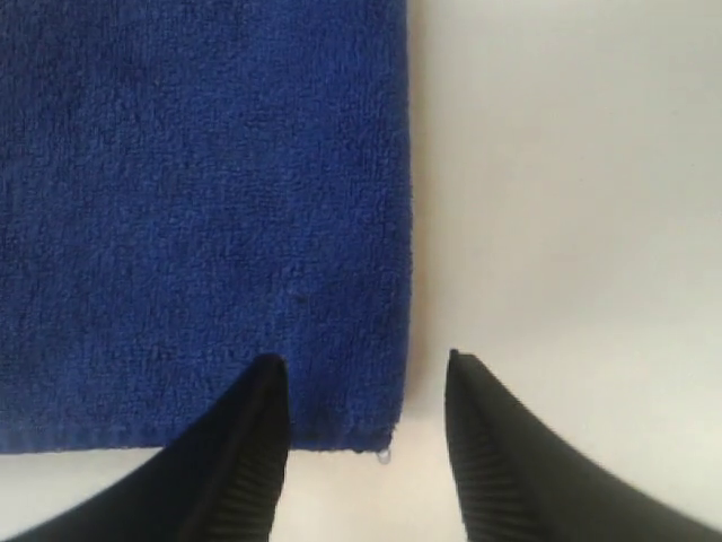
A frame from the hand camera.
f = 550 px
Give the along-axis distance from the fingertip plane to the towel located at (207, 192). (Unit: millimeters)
26 mm

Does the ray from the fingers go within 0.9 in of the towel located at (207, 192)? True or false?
False

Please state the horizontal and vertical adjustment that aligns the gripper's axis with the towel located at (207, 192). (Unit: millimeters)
Left 37 mm and up 38 mm

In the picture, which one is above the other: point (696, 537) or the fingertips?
The fingertips

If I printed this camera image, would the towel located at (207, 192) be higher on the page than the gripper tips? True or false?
True

